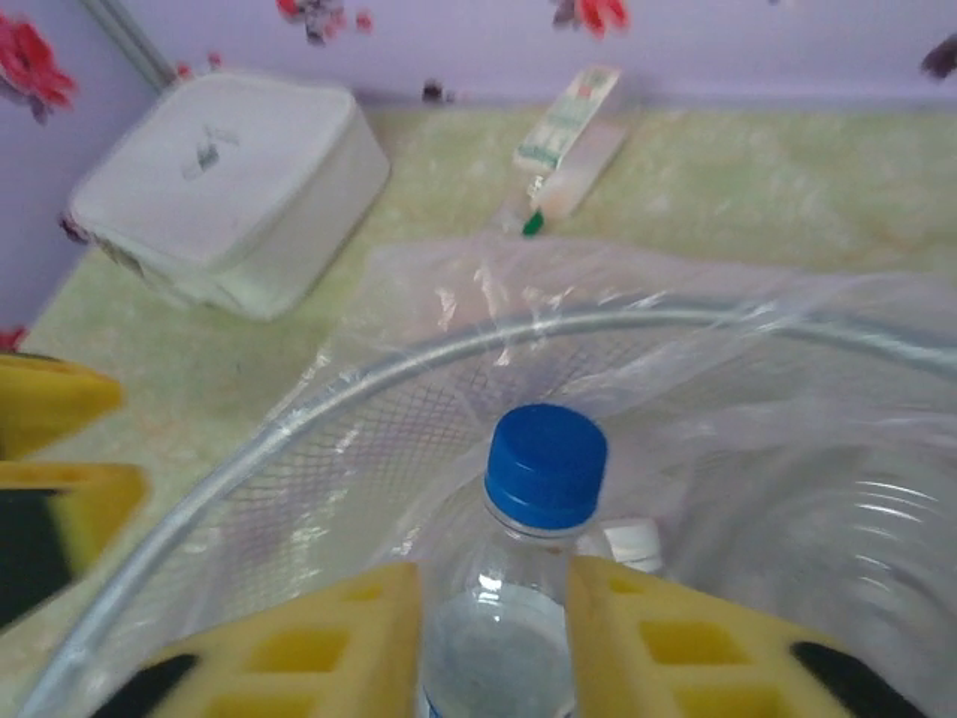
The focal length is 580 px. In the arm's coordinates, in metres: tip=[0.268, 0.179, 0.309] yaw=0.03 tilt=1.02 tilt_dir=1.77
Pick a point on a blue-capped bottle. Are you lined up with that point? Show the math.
Blue-capped bottle: at (497, 661)
Spot straight below the gripper: (629, 685)
Offset right in the picture ~ -0.023 m
Offset up in the picture ~ -0.003 m
Picture right, in the arm's axes = (cos(yaw), sin(yaw)) = (cos(0.03), sin(0.03)) = (1.000, 0.030)
Picture up, in the arm's axes = (-sin(yaw), cos(yaw)) = (-0.030, 1.000)
Move = offset right * picture right + offset up * picture up = -0.023 * (1.000, 0.030) + (-0.003) * (-0.030, 1.000) = (-0.023, -0.004) m
Goal = tip + move = (0.268, 0.179) + (-0.023, -0.004) = (0.245, 0.175) m
Distance to move = sqrt((-0.023)**2 + (-0.004)**2) = 0.023 m
Lined up (within 0.02 m)? 0.023 >= 0.02, so no
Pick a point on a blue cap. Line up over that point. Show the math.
Blue cap: at (549, 449)
Spot straight below the gripper: (629, 685)
Offset right in the picture ~ 0.006 m (measured in the arm's xy plane; from this camera angle, the point appears left of the landing spot)
Offset up in the picture ~ 0.037 m
Picture right, in the arm's axes = (cos(yaw), sin(yaw)) = (cos(0.03), sin(0.03)) = (1.000, 0.030)
Picture up, in the arm's axes = (-sin(yaw), cos(yaw)) = (-0.030, 1.000)
Move = offset right * picture right + offset up * picture up = 0.006 * (1.000, 0.030) + 0.037 * (-0.030, 1.000) = (0.005, 0.037) m
Goal = tip + move = (0.268, 0.179) + (0.005, 0.037) = (0.273, 0.216) m
Distance to move = sqrt(0.005**2 + 0.037**2) = 0.037 m
Lined up before moving (within 0.02 m)? 0.037 >= 0.02, so no
